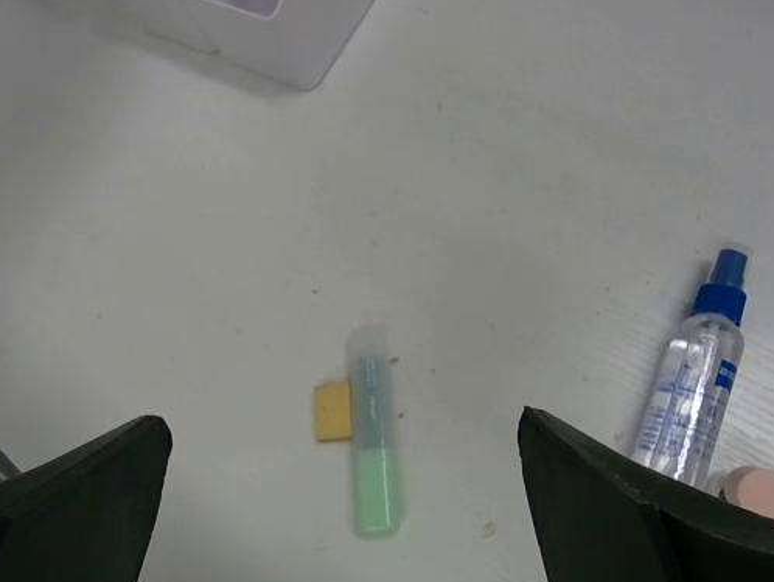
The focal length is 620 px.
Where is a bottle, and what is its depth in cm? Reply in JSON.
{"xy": [697, 374], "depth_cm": 29.1}
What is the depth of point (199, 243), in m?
0.425
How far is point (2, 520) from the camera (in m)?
0.083
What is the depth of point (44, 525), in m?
0.093
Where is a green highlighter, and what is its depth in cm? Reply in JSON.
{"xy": [376, 456], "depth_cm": 33.7}
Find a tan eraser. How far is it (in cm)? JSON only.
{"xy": [759, 490], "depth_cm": 26.2}
